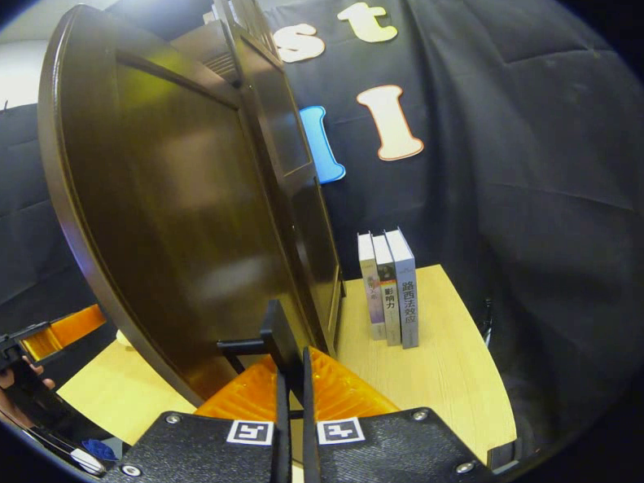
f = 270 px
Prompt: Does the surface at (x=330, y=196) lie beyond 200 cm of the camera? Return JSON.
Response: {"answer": false}

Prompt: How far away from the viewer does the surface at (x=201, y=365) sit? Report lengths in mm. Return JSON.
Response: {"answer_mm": 100}

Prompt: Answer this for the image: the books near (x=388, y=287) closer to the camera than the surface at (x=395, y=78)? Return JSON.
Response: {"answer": true}

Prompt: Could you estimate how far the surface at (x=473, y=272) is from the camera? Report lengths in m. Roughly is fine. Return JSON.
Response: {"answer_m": 0.87}

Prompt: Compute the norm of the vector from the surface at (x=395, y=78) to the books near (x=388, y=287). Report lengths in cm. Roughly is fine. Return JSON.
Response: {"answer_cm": 83}

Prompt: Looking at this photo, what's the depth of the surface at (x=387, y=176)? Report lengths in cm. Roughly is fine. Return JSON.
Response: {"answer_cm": 87}

